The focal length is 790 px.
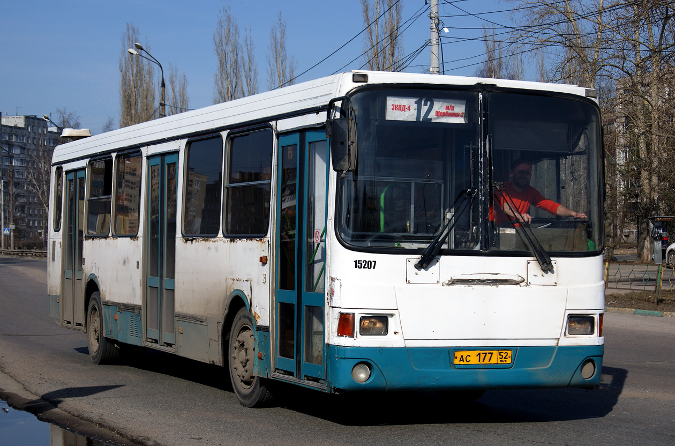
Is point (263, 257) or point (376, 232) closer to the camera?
point (376, 232)

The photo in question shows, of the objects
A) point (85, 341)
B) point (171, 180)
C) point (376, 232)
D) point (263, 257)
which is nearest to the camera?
point (376, 232)

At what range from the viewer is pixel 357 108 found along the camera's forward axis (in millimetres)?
6352

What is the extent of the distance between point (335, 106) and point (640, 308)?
14.7 m

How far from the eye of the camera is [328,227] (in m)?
6.38

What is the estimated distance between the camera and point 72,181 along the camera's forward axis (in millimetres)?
12500

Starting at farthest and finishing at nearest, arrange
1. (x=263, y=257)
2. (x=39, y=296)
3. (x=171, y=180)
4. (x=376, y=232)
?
1. (x=39, y=296)
2. (x=171, y=180)
3. (x=263, y=257)
4. (x=376, y=232)

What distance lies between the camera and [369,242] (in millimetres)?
6258

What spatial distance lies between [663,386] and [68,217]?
8975mm

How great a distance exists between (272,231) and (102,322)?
4845 mm

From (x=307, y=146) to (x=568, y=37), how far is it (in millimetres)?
17744

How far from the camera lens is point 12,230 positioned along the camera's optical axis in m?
72.7

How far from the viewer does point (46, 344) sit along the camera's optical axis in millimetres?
13430

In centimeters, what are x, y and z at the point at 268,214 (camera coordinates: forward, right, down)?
(754, -66, -8)

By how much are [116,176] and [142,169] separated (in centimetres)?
100

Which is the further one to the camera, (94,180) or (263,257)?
(94,180)

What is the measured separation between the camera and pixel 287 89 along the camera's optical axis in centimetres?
750

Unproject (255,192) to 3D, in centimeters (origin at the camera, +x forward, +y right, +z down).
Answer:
(785, -81, -30)

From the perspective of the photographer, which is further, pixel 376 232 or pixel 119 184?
pixel 119 184

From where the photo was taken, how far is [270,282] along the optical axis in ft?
24.1

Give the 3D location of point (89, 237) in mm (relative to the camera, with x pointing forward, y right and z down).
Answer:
(11750, -3662, 210)

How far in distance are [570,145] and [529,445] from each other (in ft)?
8.46

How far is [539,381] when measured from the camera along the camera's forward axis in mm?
6461
